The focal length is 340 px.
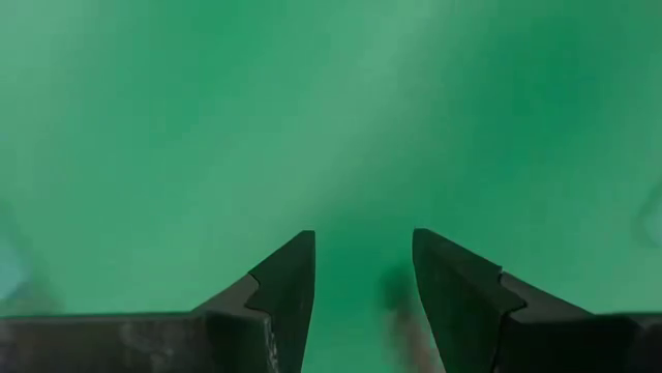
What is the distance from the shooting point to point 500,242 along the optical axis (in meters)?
0.19

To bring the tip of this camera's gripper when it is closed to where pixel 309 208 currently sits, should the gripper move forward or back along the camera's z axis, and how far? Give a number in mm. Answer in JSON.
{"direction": "forward", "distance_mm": 78}

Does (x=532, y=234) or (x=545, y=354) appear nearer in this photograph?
(x=545, y=354)

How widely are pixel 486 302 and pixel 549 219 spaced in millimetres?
164

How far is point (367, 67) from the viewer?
0.20m

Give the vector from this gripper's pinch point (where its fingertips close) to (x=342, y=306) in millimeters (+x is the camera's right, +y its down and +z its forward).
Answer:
(-5, 43, 70)

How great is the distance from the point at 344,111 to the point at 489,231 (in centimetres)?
10.9

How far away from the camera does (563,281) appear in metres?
0.19

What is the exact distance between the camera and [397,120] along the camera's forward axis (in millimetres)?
198

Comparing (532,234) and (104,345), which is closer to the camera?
(104,345)

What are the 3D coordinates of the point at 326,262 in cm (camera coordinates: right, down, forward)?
(-0.4, 3.9, 18.2)

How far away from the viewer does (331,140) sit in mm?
194

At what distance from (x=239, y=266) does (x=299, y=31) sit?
14.2 centimetres

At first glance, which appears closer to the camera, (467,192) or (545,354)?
(545,354)

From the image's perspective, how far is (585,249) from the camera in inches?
7.60

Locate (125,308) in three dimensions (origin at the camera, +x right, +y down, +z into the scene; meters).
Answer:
(-0.109, 0.062, 0.173)

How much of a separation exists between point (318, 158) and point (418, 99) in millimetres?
70

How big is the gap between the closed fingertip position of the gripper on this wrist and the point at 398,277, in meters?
0.08

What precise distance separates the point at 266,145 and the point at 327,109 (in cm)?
4.1

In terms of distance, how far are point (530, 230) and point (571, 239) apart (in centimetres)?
2.5

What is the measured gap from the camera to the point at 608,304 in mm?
189

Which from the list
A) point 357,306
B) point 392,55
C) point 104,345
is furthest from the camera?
point 392,55

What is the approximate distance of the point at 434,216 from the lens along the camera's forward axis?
0.627 feet

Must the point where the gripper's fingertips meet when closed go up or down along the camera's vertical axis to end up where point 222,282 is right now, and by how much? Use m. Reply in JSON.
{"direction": "down", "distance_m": 0.030}

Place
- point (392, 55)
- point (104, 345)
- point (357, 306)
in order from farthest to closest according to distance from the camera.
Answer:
point (392, 55), point (357, 306), point (104, 345)

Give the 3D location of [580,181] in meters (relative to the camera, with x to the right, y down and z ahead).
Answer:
(0.148, -0.005, 0.199)

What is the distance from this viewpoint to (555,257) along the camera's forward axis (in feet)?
0.63
